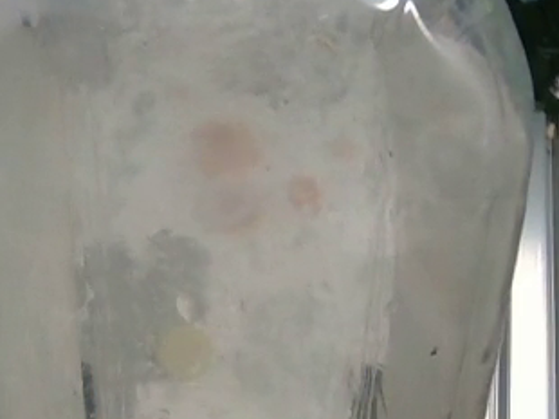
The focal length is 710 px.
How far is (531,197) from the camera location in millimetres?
423

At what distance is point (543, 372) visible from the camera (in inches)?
15.00

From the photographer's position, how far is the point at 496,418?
0.372m

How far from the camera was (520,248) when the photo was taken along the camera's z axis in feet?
1.344

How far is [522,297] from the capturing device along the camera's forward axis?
1.310 ft
